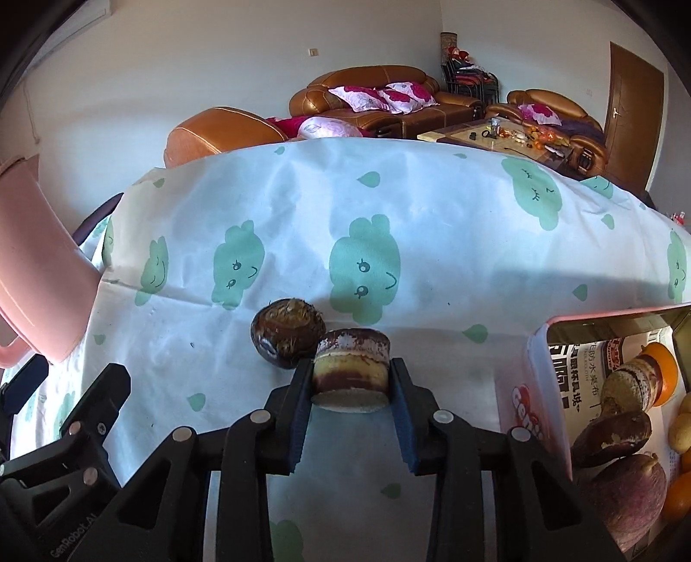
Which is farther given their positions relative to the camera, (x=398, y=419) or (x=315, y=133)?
(x=315, y=133)

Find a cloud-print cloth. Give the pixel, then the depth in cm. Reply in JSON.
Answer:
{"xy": [432, 215], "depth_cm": 14.7}

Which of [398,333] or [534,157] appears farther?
[534,157]

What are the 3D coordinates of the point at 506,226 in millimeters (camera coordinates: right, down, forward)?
(95, -43, 135)

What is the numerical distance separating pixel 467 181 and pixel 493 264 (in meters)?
0.05

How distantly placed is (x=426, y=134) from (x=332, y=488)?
1.65 m

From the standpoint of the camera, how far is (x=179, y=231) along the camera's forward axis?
0.18 meters

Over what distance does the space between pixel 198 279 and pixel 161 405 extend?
0.325ft

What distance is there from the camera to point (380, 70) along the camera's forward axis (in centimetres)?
204.0

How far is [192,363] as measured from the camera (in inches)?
5.56

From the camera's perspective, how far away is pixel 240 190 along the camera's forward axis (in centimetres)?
18.1

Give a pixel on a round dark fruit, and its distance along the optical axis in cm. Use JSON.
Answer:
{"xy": [286, 333], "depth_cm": 12.7}

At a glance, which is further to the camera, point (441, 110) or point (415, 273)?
point (441, 110)

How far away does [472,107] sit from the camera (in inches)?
89.14

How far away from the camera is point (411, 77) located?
7.282ft

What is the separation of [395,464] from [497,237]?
0.13 meters

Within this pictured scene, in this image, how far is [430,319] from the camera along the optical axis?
0.467ft

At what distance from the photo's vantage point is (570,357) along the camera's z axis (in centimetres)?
10.3

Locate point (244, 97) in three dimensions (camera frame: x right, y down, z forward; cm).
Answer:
(-88.5, -169.8, 163.8)
